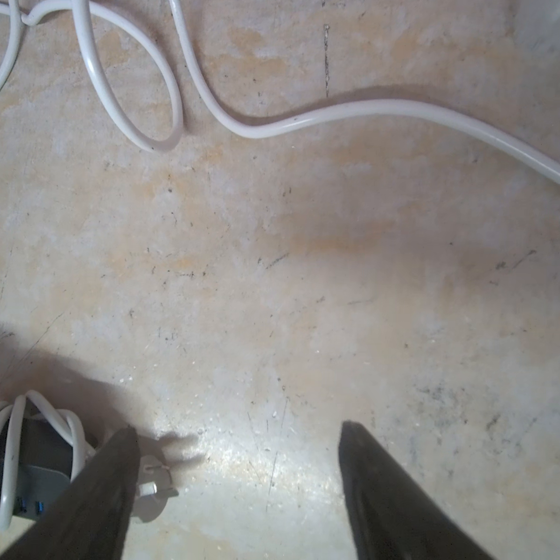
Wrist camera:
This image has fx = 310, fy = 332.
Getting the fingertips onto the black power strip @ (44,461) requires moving 12.6 cm left, 10.4 cm down and 6.8 cm forward.
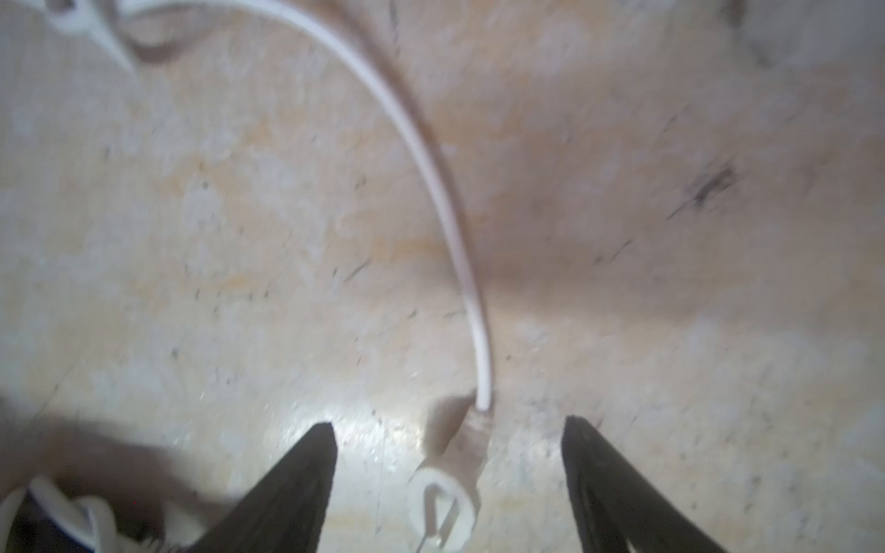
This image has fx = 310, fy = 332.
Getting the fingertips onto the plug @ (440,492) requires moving 0.3 cm left, 6.1 cm down and 2.3 cm forward.
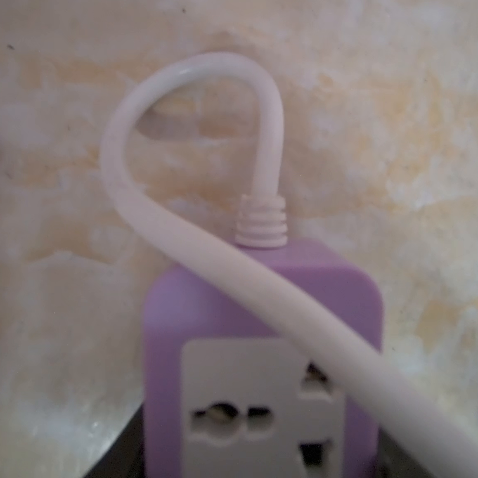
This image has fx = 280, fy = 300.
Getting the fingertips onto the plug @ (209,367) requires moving 1.0 cm left, 3.7 cm up and 2.3 cm back.
